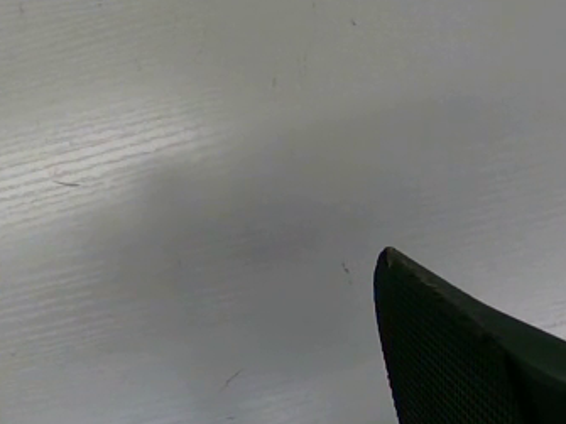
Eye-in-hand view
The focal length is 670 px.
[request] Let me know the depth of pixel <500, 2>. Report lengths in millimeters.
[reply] 355 millimeters.
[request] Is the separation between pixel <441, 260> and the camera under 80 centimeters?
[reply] Yes.
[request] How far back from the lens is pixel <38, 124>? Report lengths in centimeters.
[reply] 31.3 centimeters.
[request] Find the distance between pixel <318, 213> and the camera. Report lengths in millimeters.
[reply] 342 millimeters.
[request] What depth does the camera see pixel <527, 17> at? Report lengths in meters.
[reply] 0.358 meters.
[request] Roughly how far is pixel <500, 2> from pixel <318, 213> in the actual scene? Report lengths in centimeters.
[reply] 14.6 centimeters.
